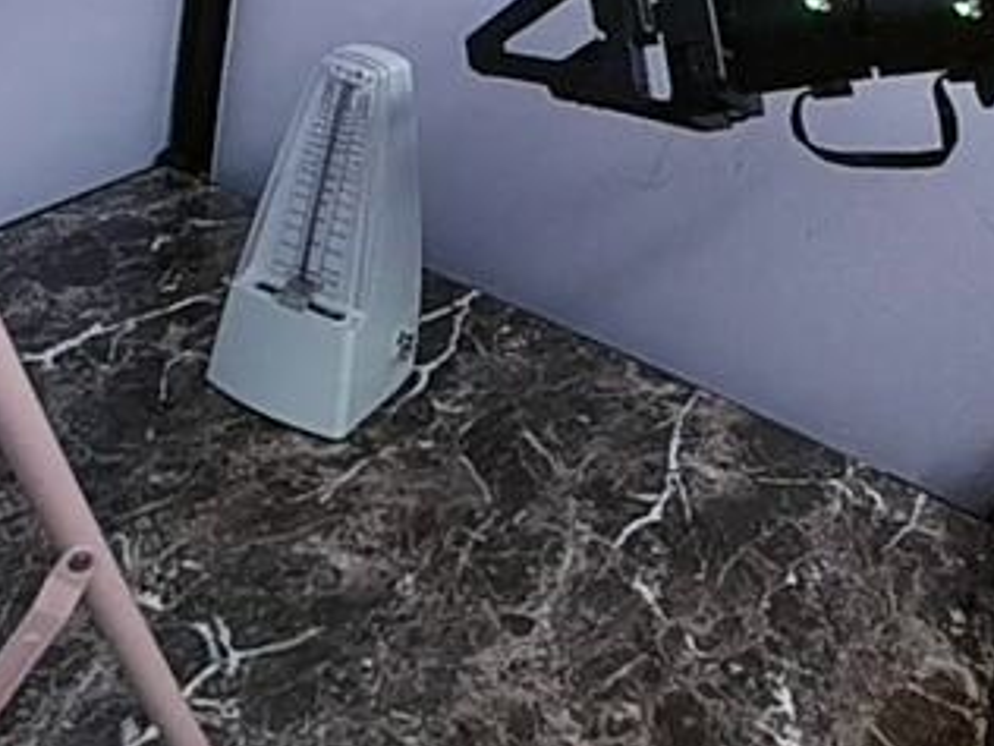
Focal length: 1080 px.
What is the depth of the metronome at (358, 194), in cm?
57.9
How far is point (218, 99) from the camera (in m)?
0.913
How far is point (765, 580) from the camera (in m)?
0.548
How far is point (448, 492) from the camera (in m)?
0.572
